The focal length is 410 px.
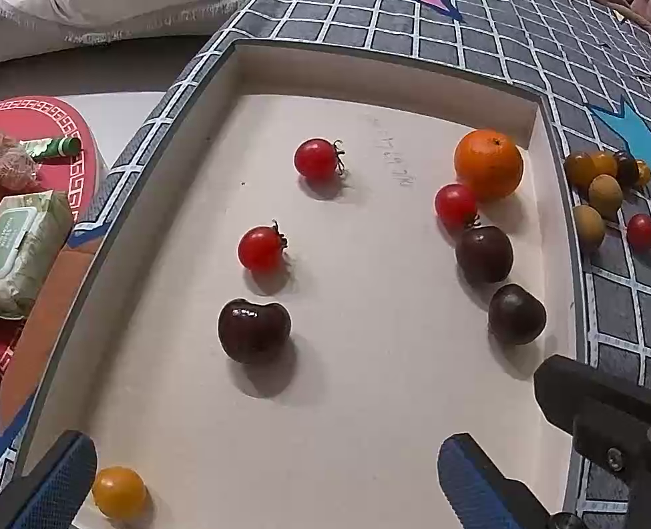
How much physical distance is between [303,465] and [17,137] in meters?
0.727

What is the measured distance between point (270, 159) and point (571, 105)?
0.264 metres

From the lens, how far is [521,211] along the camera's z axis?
0.221 metres

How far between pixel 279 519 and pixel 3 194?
0.591 meters

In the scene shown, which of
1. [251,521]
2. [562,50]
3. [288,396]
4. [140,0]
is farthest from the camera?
[140,0]

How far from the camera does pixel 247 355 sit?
157mm

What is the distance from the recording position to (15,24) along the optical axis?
96.6cm

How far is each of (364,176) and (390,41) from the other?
0.567 ft

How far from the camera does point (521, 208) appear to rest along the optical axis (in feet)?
0.728

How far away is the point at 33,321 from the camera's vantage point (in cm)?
17.3

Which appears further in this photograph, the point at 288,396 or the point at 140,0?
the point at 140,0

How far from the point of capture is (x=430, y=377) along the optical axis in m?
0.169

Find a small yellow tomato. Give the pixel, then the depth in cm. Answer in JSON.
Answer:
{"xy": [119, 491], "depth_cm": 12.5}

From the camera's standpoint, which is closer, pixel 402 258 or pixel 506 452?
pixel 506 452

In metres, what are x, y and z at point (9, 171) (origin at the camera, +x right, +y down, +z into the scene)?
(-0.420, -0.143, 0.430)

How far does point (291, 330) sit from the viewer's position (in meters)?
0.177

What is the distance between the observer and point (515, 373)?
6.76 inches

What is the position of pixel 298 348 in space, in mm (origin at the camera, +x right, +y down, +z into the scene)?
(-11, 36, 173)
